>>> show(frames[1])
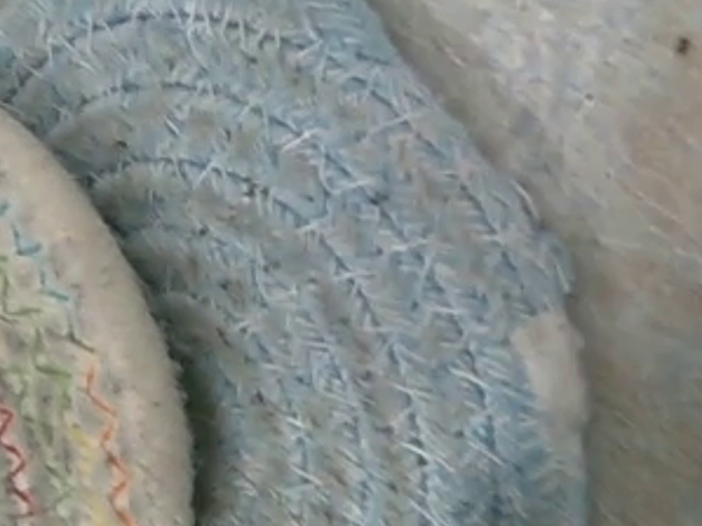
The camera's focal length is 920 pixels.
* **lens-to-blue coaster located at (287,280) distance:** 10.2 cm
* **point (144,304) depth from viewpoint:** 11.0 cm
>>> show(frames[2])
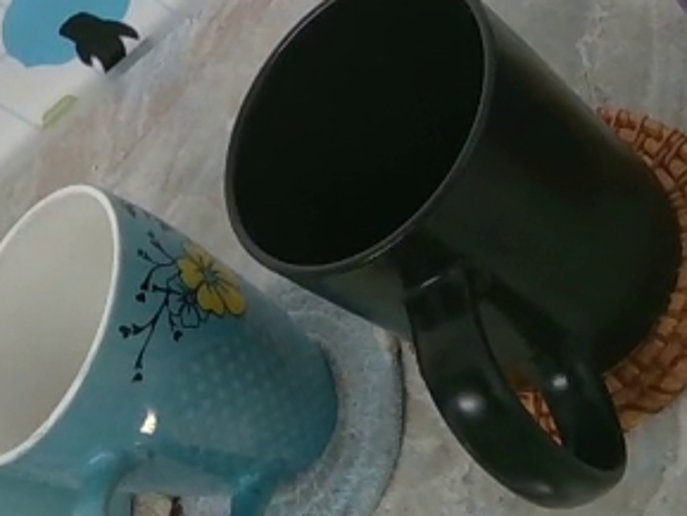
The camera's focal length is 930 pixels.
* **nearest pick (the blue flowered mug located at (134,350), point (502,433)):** point (502,433)
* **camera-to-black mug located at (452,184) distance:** 18.8 cm
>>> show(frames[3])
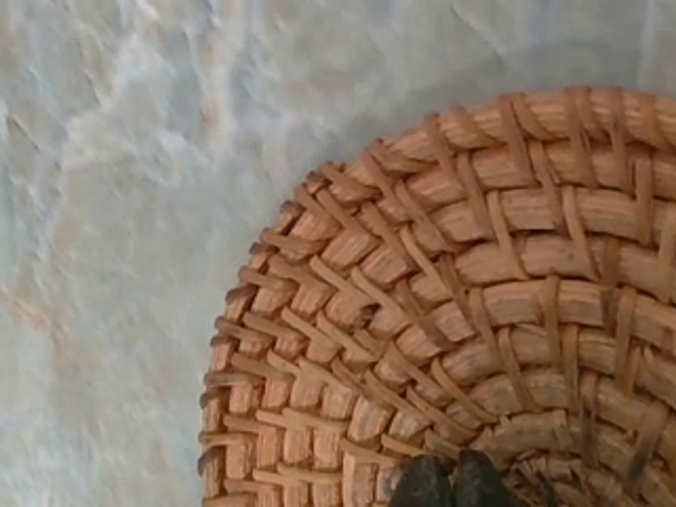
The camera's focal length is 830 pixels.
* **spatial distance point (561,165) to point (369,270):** 2.7 cm
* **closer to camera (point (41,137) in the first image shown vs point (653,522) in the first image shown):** point (653,522) in the first image shown
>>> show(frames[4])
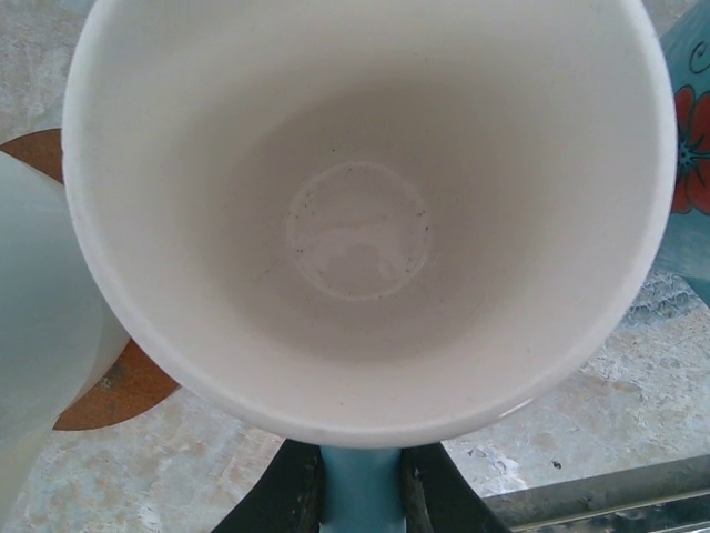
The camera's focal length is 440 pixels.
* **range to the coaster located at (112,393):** 15.5 cm
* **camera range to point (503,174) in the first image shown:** 9.0 cm
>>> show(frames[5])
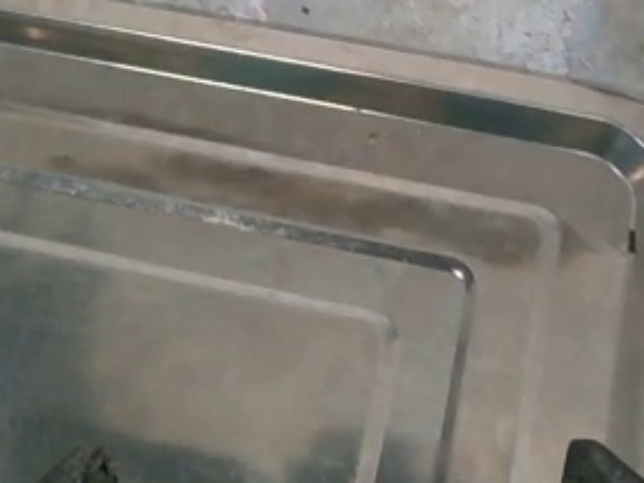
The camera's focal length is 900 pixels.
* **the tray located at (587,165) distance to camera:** 29.2 cm
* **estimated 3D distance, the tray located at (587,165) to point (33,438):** 19.5 cm
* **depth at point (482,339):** 28.1 cm
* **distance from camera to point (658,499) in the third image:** 8.3 cm
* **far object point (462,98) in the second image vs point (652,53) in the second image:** point (652,53) in the second image
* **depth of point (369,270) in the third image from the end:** 9.9 cm
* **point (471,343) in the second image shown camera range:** 19.3 cm
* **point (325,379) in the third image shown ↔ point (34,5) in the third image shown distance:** 8.1 cm
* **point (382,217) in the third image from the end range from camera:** 9.7 cm
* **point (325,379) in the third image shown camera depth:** 10.5 cm
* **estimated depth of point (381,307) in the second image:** 21.6 cm
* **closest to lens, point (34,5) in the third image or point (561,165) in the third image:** point (561,165) in the third image
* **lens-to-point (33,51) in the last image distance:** 31.0 cm
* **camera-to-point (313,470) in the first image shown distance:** 10.6 cm
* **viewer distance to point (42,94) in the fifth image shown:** 30.6 cm
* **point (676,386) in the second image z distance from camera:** 24.4 cm
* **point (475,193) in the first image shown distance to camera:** 8.9 cm
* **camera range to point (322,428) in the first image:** 10.4 cm
